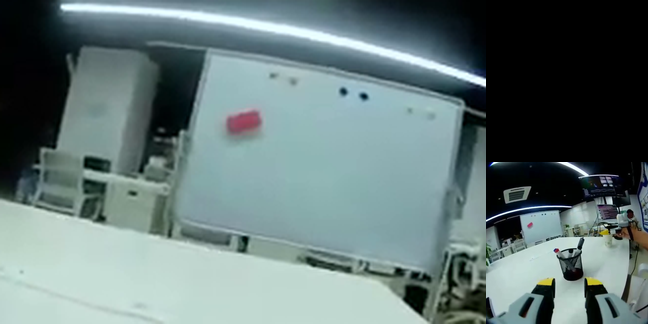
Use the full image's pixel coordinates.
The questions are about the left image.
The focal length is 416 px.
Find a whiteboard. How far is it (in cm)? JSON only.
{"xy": [313, 157], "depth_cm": 131.4}
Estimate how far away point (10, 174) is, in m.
4.818
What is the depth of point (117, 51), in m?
5.369
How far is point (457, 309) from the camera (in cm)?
395.2
